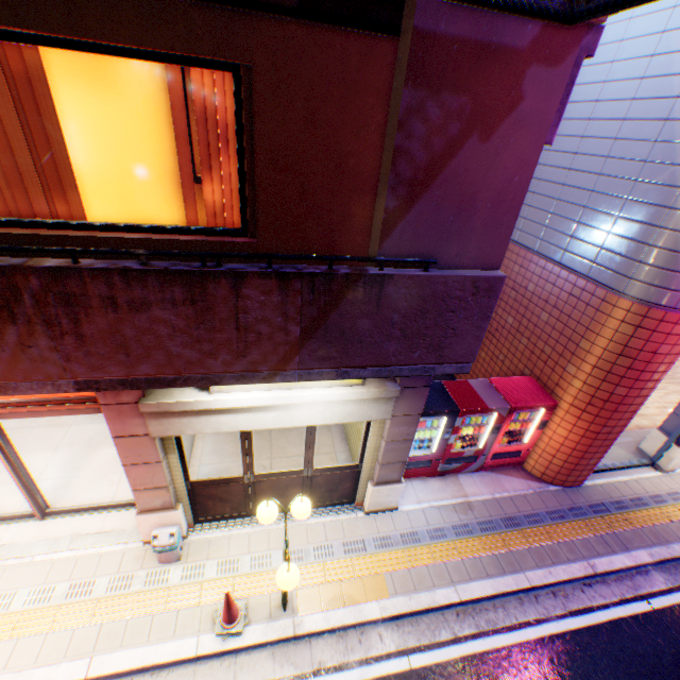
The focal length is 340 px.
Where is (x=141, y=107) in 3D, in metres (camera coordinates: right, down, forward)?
(-2.12, -2.48, 3.63)

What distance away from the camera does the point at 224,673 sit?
15.8 feet

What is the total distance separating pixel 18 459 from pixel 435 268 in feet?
22.8

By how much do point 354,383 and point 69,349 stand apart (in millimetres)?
3270

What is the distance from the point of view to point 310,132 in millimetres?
3504

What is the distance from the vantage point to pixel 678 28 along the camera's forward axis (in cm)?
491

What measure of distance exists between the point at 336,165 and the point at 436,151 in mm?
1358

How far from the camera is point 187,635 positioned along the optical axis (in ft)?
16.3

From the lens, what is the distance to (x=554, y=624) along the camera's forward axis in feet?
18.7

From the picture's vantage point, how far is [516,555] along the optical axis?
640 centimetres

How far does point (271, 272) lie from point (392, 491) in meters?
5.33

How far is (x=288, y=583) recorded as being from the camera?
3.98 metres

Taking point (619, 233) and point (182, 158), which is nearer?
point (182, 158)

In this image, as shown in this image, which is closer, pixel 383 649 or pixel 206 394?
pixel 206 394

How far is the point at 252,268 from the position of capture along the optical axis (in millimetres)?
2838

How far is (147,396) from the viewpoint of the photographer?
14.3 feet

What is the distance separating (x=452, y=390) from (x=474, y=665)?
4.34 m

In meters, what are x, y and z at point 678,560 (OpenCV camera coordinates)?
(6.78, 4.41, 6.81)

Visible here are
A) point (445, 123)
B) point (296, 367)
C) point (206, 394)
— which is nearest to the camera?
point (445, 123)

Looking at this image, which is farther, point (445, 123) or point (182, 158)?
point (182, 158)

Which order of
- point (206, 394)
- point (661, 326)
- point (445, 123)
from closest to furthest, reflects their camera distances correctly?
point (445, 123)
point (206, 394)
point (661, 326)

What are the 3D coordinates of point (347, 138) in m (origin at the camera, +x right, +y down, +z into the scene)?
(0.08, -2.13, 3.60)

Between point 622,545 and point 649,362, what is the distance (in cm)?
378
